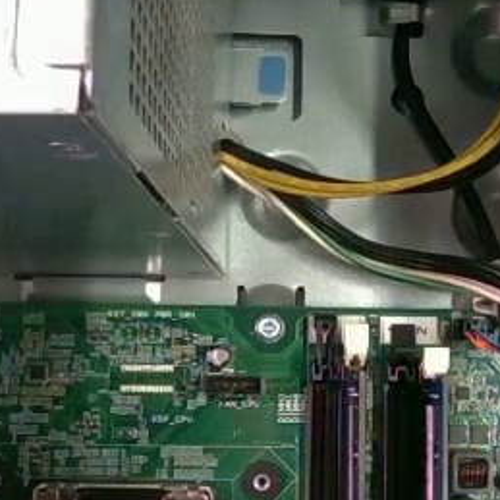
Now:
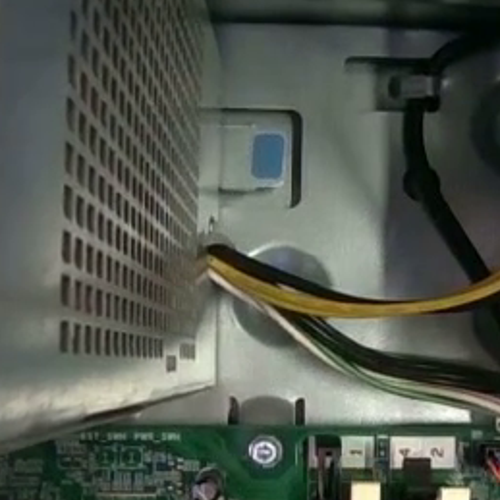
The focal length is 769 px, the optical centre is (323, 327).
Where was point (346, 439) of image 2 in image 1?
[341, 317]
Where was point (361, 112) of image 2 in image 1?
[354, 38]
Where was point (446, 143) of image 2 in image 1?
[430, 65]
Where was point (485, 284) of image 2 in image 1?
[454, 161]
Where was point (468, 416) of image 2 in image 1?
[449, 300]
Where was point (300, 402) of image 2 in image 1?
[300, 289]
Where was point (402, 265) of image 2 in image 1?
[390, 171]
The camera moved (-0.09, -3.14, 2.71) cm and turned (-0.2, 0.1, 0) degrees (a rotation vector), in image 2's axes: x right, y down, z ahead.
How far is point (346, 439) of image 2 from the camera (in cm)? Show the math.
Match in image 1: (341, 317)
Lens distortion: small
Without the rotation = (341, 317) rotated by (0.2, -0.1, 0) degrees = (340, 314)
Parallax in y = 314 - 439 = -125 px
Pixels from centre = 314 - 327 = -13 px
Depth = (focal length * move down - pixels from centre * move ahead) / parallax = (769 * (-3.14) - (-13) * 2.71) / (-125) = (-2414.66 - (-35.23)) / (-125) = -2379.43 / (-125) = 19.0 cm
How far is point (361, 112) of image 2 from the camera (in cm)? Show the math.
Match in image 1: (354, 38)
Lens distortion: small
Without the rotation = (354, 38) rotated by (0.2, -0.1, 0) degrees = (353, 35)
Parallax in y = 35 - 112 = -77 px
Pixels from centre = 35 - 327 = -292 px
Depth = (focal length * move down - pixels from centre * move ahead) / parallax = (769 * (-3.14) - (-292) * 2.71) / (-77) = (-2414.66 - (-791.32)) / (-77) = -1623.34 / (-77) = 21.1 cm
